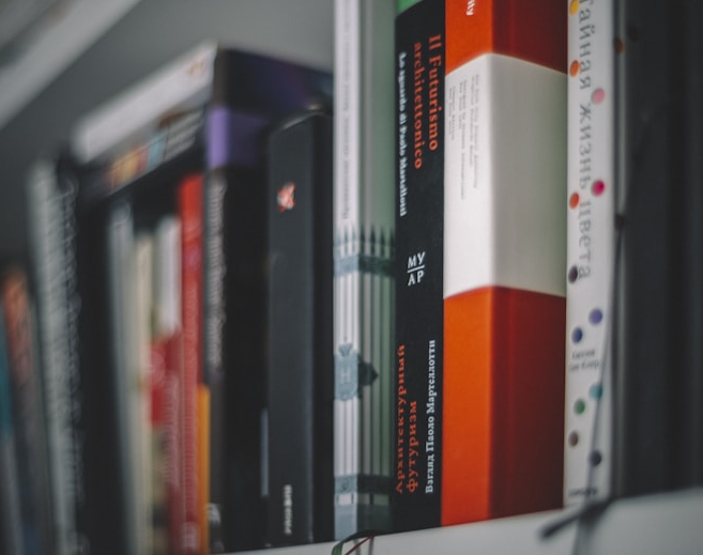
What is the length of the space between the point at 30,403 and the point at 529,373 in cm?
75

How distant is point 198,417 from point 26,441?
0.41 m

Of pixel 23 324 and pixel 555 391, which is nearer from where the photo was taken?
pixel 555 391

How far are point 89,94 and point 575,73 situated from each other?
0.74 meters

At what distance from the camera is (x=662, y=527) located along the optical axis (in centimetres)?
32

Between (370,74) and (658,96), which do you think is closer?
(658,96)

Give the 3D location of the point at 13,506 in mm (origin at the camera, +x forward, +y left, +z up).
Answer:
(1086, 420, -285)

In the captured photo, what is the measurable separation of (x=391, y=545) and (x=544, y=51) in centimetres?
29

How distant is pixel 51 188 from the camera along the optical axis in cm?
97

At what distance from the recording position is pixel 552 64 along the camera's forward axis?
51cm

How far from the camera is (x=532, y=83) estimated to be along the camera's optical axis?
502mm

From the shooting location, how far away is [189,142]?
31.6 inches

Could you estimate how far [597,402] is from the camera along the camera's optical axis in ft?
1.44

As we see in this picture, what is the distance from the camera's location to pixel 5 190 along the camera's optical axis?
4.16 feet

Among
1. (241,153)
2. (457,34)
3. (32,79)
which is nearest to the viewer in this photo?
(457,34)

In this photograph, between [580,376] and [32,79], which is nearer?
[580,376]

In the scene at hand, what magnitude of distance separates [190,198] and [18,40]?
418 mm

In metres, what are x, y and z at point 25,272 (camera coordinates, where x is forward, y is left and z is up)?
(1.17, 0.44, 0.01)

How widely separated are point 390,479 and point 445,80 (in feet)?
0.84

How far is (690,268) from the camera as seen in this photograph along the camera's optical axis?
41 cm

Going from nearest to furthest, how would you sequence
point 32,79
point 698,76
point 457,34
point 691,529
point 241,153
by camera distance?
point 691,529
point 698,76
point 457,34
point 241,153
point 32,79

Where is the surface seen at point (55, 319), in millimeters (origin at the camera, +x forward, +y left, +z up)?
(952, 323, -45)

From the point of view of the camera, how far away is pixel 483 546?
15.9 inches
